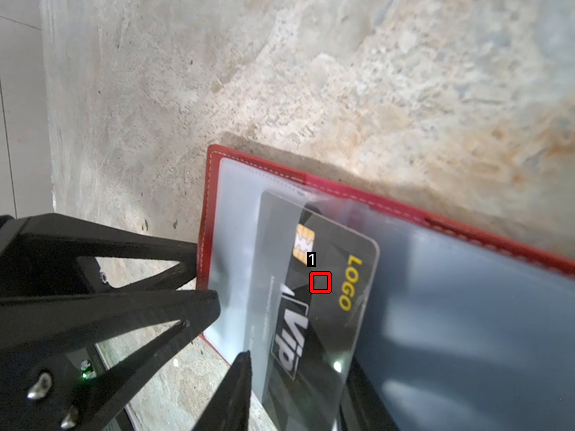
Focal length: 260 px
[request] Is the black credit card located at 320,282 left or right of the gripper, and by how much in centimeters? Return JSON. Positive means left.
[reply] {"left_cm": -1.0}
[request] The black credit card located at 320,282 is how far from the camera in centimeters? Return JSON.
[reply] {"estimate_cm": 8.3}
